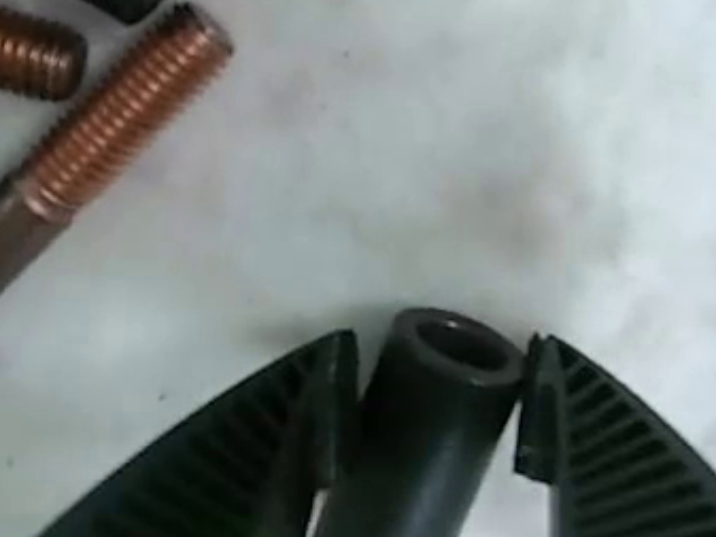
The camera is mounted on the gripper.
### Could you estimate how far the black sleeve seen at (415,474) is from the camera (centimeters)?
The black sleeve seen at (415,474) lies at roughly 12.3 cm from the camera.

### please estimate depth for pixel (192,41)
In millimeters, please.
In camera coordinates, pixel (192,41) has a depth of 118 mm.

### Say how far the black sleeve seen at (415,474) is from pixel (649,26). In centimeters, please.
As the crow flies, the black sleeve seen at (415,474) to pixel (649,26) is 6.5 cm.

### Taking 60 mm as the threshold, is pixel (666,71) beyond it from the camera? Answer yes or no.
yes

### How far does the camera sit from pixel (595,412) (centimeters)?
The estimated depth of pixel (595,412) from the camera is 10.9 cm.

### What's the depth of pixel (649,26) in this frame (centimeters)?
The depth of pixel (649,26) is 12.1 cm.

